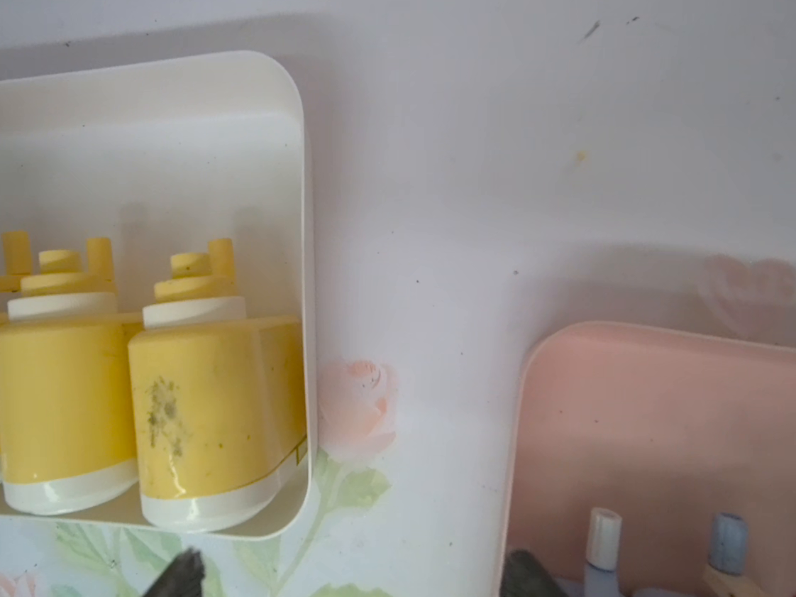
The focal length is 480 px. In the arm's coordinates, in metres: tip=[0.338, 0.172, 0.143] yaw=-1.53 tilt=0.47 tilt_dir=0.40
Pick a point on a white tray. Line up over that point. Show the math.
White tray: at (159, 154)
Going straight down, the gripper lands at: (405, 404)
Offset right in the image ≈ -0.125 m
Offset up in the image ≈ 0.114 m
Image right, in the arm's axes = (cos(yaw), sin(yaw)) = (cos(-1.53), sin(-1.53)) = (0.041, -0.999)
Image up, in the arm's axes = (-sin(yaw), cos(yaw)) = (0.999, 0.041)
Move = offset right × image right + offset up × image up = -0.125 × (0.041, -0.999) + 0.114 × (0.999, 0.041) = (0.109, 0.130) m
Target = tip + move = (0.338, 0.172) + (0.109, 0.130) = (0.447, 0.302) m
Distance to move = √(0.109² + 0.130²) = 0.170 m
Lined up to begin with (within 0.02 m)? 0.170 ≥ 0.02, so no
